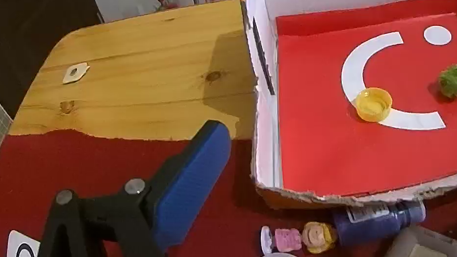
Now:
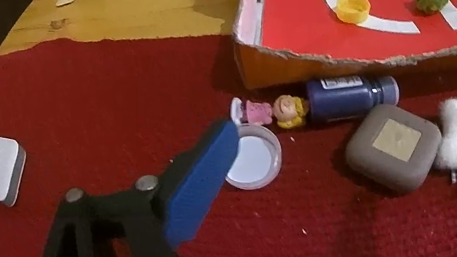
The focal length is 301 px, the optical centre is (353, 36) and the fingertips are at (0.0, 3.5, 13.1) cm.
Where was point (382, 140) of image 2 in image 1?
out of view
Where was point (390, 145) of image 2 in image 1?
out of view
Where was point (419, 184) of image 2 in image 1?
out of view
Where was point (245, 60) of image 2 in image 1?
[267, 195]
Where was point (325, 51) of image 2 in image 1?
[349, 178]
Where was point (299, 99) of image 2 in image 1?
[327, 227]
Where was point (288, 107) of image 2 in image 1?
[316, 238]
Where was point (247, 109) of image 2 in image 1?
[276, 237]
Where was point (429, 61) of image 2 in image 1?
[455, 189]
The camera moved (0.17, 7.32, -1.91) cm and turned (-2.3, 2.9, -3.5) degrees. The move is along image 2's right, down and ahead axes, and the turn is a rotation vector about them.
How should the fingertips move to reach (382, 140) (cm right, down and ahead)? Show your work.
Match in image 1: out of view, so can't triangulate
Depth ≈ 16.3 cm
Right of the camera ≈ 1.6 cm
Down from the camera ≈ 5.9 cm
Offset = (right, down, depth) − fingertips = (1.6, 5.9, 16.3) − (0.0, 3.5, 13.1) = (1.6, 2.4, 3.2) cm
Would the fingertips close on that exact spot? no
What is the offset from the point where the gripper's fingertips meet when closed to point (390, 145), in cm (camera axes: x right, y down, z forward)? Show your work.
Match in image 1: out of view, so can't triangulate
Depth ≈ 16.0 cm
Right of the camera ≈ 2.1 cm
Down from the camera ≈ 6.1 cm
Offset = (right, down, depth) − fingertips = (2.1, 6.1, 16.0) − (0.0, 3.5, 13.1) = (2.1, 2.6, 2.9) cm
Would the fingertips close on that exact spot? no
